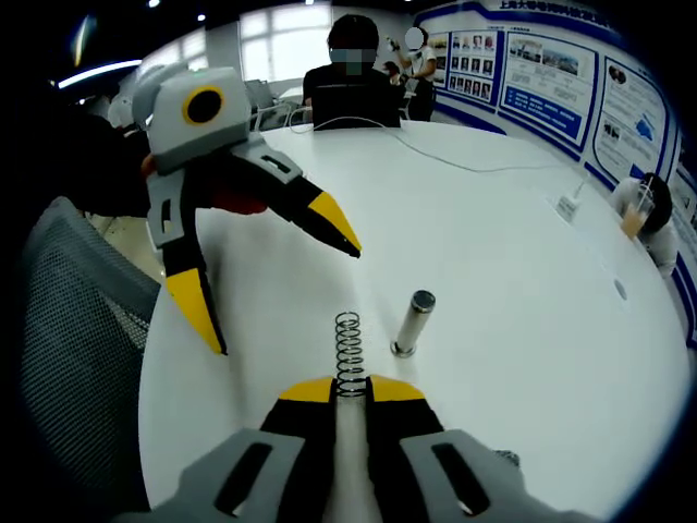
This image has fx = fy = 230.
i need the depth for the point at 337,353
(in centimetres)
14.2
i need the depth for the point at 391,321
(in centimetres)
15.8
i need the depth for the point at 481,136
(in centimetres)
55.0
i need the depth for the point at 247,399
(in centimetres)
11.8
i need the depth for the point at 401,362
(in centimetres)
13.8
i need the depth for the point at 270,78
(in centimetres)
297.1
